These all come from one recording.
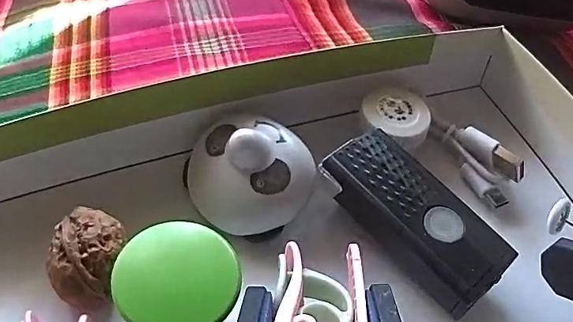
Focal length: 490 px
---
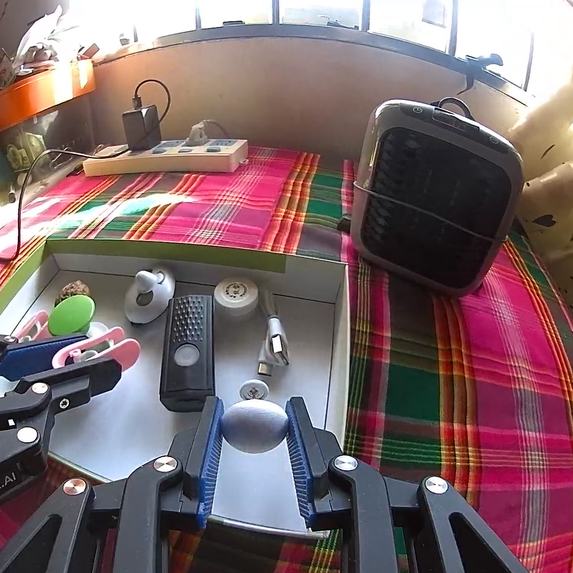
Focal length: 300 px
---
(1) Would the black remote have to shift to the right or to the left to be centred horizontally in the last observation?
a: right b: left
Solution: a: right
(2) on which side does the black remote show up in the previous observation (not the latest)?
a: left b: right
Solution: b: right
